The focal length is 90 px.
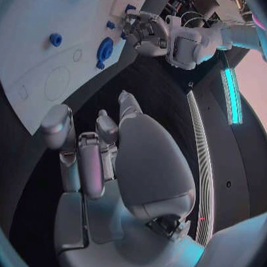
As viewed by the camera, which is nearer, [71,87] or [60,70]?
[60,70]

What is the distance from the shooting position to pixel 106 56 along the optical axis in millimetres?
205

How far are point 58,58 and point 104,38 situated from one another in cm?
14.2

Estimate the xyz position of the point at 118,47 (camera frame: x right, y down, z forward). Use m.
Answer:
(-0.058, -0.266, 0.276)

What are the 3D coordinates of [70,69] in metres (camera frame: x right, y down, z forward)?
(-0.133, -0.106, 0.136)

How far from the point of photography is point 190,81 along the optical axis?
2097 mm

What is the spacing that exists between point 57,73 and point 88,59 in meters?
0.095

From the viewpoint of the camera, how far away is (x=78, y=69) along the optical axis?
0.522 feet

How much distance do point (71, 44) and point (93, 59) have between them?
0.102m

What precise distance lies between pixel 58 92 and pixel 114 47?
23.0cm

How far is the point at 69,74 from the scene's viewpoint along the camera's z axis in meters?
0.141

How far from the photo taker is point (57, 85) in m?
0.124

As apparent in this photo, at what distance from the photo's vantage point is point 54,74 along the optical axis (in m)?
0.102

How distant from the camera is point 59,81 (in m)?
0.126

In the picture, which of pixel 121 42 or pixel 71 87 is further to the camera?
pixel 121 42

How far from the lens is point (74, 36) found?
9.2 centimetres
